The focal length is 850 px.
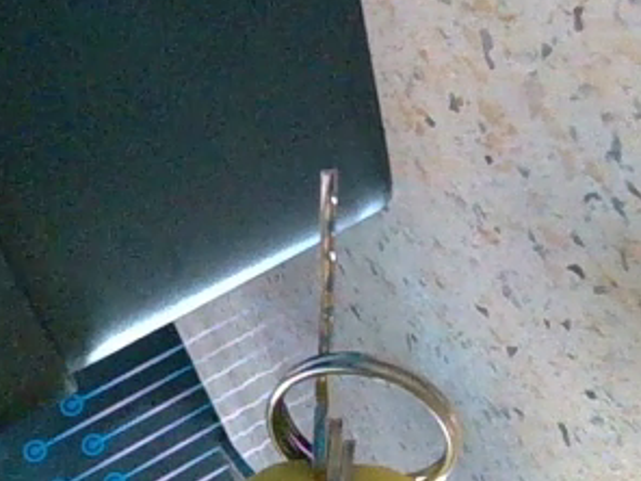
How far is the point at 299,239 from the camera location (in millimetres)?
136

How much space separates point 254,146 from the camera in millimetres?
123

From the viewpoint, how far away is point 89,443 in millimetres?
672

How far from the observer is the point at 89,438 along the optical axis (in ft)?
2.203

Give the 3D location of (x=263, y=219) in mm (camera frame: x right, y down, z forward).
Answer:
(-9, -3, 130)

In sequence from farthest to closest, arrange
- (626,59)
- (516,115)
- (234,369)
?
(234,369), (516,115), (626,59)

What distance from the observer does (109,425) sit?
67.6 cm

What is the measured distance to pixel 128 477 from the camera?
68.8 centimetres

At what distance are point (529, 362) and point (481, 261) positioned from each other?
1.7 centimetres

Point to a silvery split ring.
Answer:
(362, 362)

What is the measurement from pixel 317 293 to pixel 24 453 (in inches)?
20.22

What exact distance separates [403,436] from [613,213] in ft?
0.413

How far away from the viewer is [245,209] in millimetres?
127

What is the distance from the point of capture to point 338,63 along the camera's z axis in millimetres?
124

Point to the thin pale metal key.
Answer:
[325, 243]

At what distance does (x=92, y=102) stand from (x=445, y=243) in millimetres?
59

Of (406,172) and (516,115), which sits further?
(406,172)

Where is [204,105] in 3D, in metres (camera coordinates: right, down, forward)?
(-0.016, -0.018, 0.115)

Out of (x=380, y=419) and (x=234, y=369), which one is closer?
(x=380, y=419)
